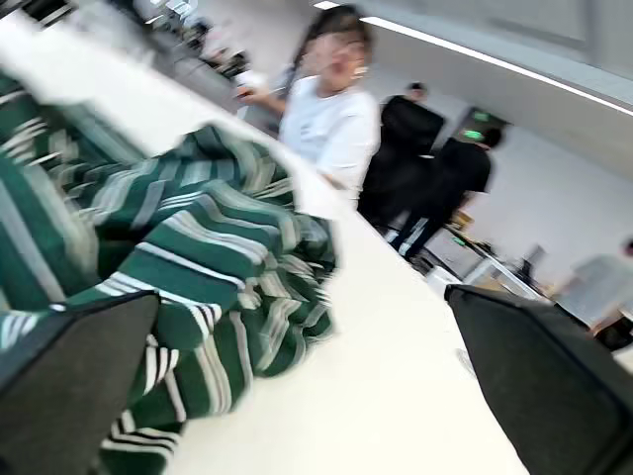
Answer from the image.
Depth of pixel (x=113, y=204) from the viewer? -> 0.168 metres.
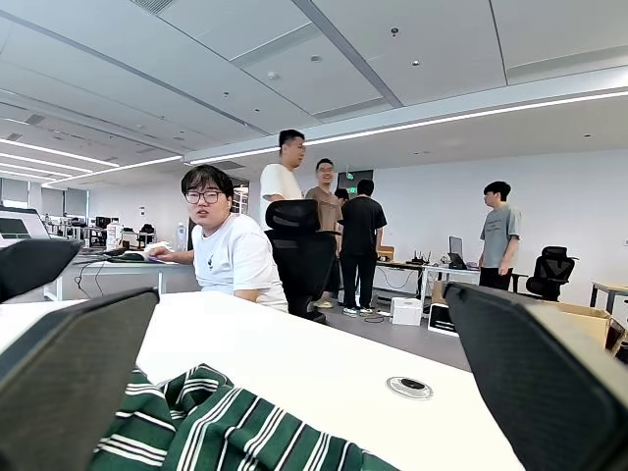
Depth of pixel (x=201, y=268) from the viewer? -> 1.163 metres.
